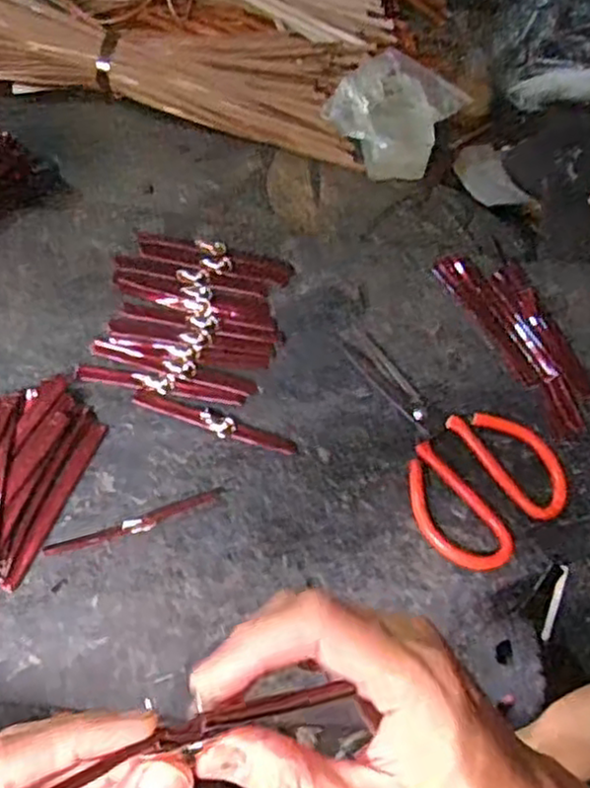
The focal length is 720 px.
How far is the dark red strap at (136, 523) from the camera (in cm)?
56.7
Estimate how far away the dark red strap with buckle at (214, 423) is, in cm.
60.6
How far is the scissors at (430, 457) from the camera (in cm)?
61.3
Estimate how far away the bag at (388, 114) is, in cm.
76.7
